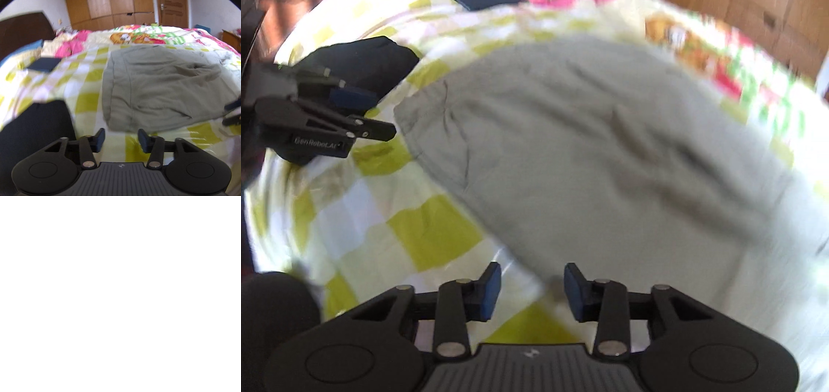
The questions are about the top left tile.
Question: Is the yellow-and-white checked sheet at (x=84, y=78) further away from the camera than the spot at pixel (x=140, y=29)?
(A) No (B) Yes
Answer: A

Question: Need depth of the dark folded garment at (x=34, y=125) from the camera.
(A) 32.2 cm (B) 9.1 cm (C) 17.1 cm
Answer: C

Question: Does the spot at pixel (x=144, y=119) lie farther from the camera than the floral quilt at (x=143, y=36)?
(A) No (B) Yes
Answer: A

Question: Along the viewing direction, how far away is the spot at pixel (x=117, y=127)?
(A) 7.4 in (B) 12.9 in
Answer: A

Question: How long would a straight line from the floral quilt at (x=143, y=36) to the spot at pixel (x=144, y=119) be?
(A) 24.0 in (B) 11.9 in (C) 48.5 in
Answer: A

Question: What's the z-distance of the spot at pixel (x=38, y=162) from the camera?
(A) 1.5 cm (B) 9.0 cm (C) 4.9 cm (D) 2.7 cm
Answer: C

